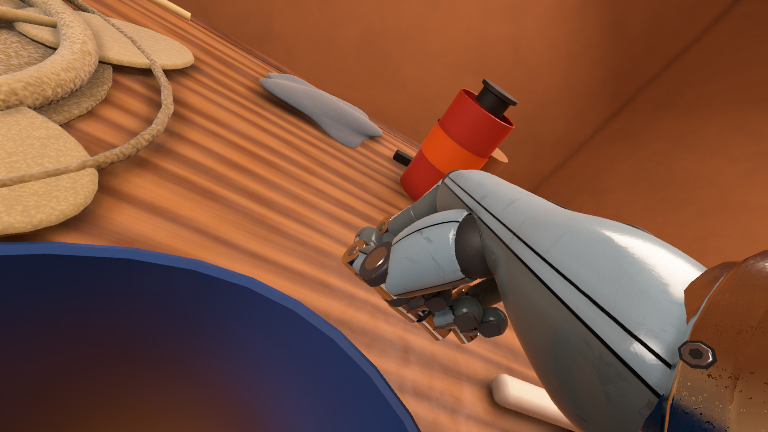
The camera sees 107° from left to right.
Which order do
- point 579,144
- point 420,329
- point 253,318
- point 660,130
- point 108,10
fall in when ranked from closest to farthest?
point 253,318, point 420,329, point 108,10, point 660,130, point 579,144

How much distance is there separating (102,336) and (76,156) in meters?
0.33

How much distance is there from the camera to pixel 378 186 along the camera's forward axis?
1.917 ft

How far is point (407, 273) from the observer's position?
0.386ft

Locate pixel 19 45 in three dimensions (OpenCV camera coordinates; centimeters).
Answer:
(-47.1, -22.0, 37.2)

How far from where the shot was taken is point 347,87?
8.030 ft

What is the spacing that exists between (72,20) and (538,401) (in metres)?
0.82

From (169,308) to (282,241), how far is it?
0.31 m

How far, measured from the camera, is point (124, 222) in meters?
0.29

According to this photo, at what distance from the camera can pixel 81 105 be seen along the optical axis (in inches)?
14.00

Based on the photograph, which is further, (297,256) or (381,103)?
(381,103)

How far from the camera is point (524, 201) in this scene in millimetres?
93

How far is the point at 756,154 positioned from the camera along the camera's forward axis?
1476mm

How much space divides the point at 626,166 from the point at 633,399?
270.7cm

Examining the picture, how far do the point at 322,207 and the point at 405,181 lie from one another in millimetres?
228

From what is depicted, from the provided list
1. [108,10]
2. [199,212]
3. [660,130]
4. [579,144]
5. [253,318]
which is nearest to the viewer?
[253,318]

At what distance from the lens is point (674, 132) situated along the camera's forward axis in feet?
6.22

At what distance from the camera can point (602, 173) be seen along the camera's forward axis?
7.393 feet

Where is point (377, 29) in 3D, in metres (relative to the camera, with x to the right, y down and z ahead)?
(-0.049, -1.408, 2.174)

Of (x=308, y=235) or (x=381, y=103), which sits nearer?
(x=308, y=235)

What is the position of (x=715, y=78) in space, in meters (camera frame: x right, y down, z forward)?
(2.089, -0.866, 1.814)

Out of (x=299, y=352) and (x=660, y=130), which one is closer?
(x=299, y=352)

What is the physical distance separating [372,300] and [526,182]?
2.88 meters
